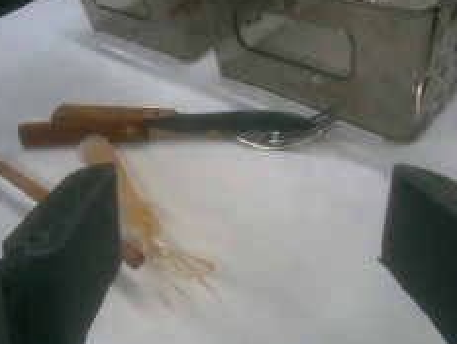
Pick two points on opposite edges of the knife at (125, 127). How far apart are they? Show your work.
Physical size ~ 19.5 cm
Opposite edges: (18, 133), (308, 118)
Apparent size = sqrt((308 - 18)**2 + (133 - 118)**2) = 290 px
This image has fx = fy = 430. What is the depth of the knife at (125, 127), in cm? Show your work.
Depth = focal length * physical size / apparent size = 430 * 19.5 / 290 = 28.9 cm
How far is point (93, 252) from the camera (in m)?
0.08
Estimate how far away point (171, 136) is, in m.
0.27
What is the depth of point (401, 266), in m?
0.10
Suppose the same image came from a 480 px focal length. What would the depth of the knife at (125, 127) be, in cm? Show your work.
Depth = focal length * physical size / apparent size = 480 * 19.5 / 290 = 32.3 cm
